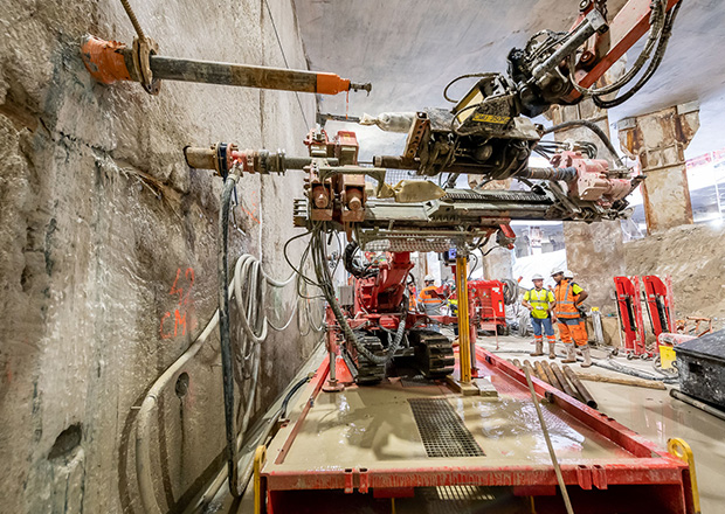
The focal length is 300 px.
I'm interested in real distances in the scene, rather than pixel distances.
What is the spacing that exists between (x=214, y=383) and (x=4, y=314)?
5.62 feet

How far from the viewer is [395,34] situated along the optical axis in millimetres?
6199

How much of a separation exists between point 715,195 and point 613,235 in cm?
1604

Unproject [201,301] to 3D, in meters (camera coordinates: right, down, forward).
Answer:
(-1.26, 0.35, 2.37)

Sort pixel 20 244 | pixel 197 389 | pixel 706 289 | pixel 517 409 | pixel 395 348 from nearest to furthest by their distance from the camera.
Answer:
pixel 20 244 < pixel 197 389 < pixel 517 409 < pixel 395 348 < pixel 706 289

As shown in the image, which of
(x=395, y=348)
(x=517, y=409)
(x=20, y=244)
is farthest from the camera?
(x=395, y=348)

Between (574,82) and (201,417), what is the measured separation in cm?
354

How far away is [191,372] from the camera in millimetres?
2164

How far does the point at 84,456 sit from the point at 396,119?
2.65 meters

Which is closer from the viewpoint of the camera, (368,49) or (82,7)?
(82,7)

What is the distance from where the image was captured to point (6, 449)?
100 cm

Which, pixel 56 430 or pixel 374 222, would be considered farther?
pixel 374 222

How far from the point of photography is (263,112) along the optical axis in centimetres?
393

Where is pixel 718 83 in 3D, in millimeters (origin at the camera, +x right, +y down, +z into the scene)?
(9804, -4781, 8359)

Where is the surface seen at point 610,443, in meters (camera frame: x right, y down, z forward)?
(1.82, 1.37, 2.23)

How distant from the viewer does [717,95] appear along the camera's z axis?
8859mm

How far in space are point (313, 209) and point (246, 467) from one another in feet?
7.28

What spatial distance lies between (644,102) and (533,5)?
20.0 ft

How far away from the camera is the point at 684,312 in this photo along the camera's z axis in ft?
26.8

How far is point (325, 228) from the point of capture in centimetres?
291

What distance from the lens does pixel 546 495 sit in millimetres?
2113

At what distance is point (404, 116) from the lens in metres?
2.40

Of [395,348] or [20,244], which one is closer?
[20,244]
